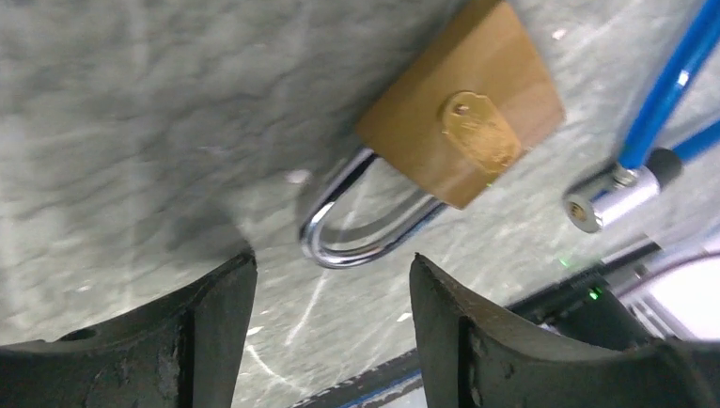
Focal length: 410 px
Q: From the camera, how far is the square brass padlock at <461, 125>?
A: About 12.1 cm
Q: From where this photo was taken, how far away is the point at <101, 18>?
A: About 7.7 cm
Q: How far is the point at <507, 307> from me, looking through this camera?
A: About 35.3 cm
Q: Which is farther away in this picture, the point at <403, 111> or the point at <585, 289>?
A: The point at <585, 289>
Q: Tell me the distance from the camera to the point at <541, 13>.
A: About 12.7 cm
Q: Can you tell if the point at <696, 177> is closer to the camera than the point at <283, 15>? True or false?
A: False
